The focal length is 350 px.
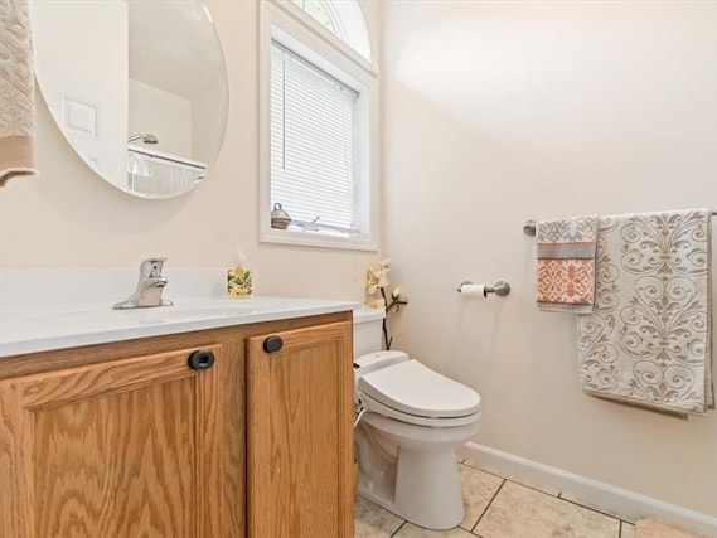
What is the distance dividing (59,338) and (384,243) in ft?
5.33

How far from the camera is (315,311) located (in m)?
0.88

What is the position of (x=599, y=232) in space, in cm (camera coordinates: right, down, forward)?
(87, -13, 128)

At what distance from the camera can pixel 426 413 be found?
114 centimetres

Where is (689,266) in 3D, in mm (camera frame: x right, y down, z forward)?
(1042, -8, 1109)

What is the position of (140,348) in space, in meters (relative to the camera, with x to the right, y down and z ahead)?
(-0.36, 0.13, 0.58)

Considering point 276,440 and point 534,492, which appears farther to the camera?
point 534,492

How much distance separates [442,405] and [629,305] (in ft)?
2.40

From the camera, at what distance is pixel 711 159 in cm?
116

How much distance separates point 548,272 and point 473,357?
540 millimetres

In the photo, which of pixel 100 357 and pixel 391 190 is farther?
pixel 391 190

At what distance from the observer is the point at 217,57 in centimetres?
126

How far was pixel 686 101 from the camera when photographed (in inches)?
47.1

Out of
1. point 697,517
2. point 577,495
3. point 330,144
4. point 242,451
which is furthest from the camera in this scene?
point 330,144

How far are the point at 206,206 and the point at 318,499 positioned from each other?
964 mm

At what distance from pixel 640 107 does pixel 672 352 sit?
2.83 feet

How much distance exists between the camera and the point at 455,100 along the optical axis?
1.73m

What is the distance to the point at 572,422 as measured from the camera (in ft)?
4.65

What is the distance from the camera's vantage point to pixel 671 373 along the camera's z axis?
3.73 feet

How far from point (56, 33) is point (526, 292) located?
69.9 inches

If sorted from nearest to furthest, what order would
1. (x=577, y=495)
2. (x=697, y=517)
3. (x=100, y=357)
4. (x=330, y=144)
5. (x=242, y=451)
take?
(x=100, y=357) → (x=242, y=451) → (x=697, y=517) → (x=577, y=495) → (x=330, y=144)

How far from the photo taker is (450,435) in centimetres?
115
